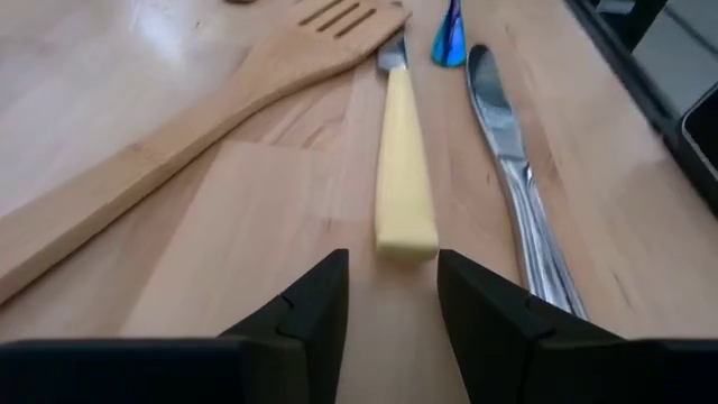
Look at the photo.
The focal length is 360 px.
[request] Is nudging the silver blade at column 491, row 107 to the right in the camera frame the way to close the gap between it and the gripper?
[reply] no
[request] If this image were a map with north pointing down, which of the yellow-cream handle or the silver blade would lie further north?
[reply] the yellow-cream handle
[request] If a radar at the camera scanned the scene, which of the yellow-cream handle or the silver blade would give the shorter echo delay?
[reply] the yellow-cream handle
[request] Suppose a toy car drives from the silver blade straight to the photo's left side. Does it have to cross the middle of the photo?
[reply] yes
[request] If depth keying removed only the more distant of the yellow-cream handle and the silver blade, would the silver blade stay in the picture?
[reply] no
